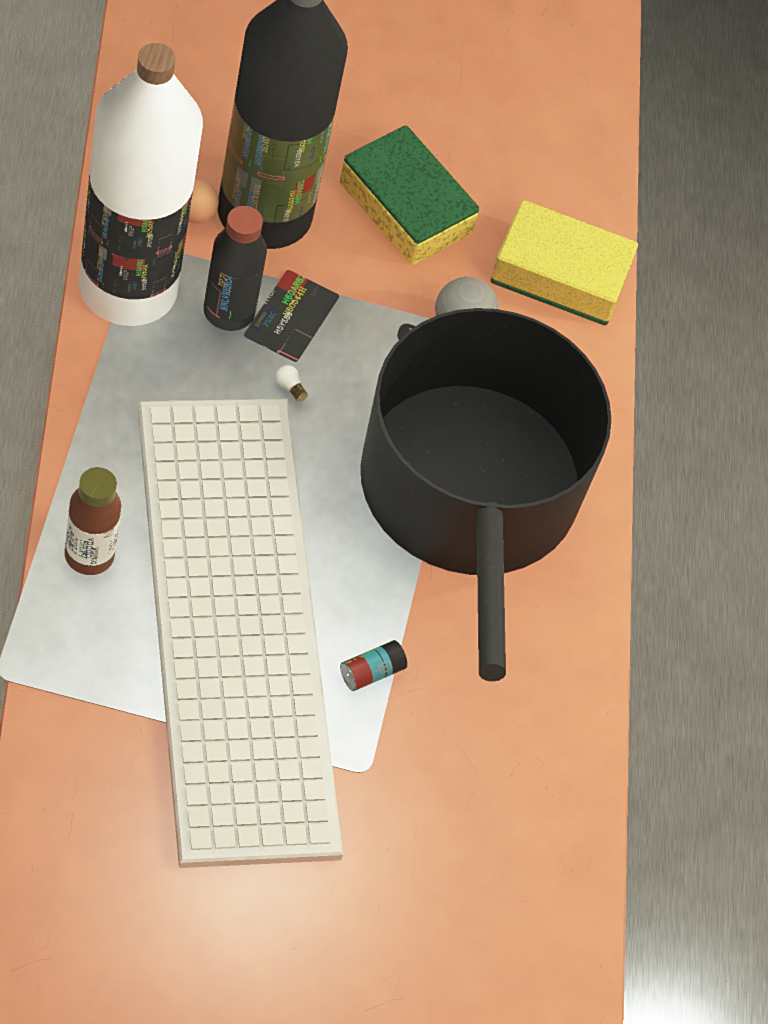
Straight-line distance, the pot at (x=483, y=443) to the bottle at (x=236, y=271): 0.3 m.
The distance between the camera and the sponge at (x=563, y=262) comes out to 2.6 m.
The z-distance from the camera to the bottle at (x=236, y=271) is 2.5 m.
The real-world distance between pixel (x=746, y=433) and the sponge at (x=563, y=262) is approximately 0.9 m.
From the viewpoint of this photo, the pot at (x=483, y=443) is 2.6 m away.
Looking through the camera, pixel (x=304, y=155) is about 2.5 m away.
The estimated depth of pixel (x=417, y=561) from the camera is 2.5 m.
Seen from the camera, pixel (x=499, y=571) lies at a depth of 2.4 m.
